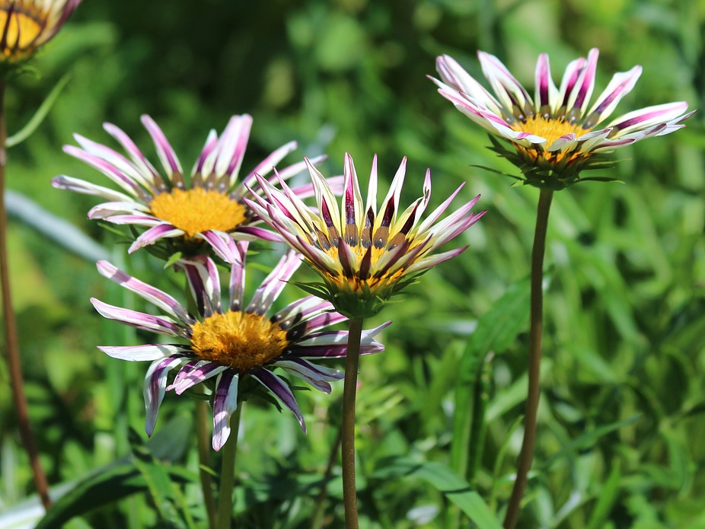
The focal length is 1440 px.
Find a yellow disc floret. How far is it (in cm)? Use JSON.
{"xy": [238, 340], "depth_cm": 34.2}
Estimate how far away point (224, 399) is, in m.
0.324
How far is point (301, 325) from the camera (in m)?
0.357
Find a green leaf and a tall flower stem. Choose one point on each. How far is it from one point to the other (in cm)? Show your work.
Green leaf: pixel (473, 365), depth ≈ 40.4 cm
Tall flower stem: pixel (7, 297), depth ≈ 40.3 cm
Gap in the image plane ≈ 13.2 cm
Depth gap = 40.4 − 40.3 = 0.1 cm
Distance = √(gap in the image plane² + depth gap²) = √(13.2² + 0.1²) = 13.2 cm
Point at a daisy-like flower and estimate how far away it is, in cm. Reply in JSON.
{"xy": [231, 339], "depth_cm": 34.3}
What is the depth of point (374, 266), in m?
0.312
